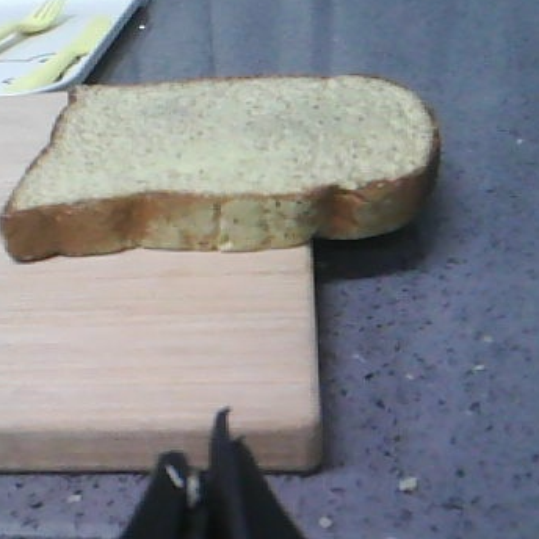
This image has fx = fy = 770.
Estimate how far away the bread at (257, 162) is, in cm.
26.3
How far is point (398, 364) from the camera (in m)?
0.22
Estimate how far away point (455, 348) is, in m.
0.22
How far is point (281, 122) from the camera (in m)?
0.29
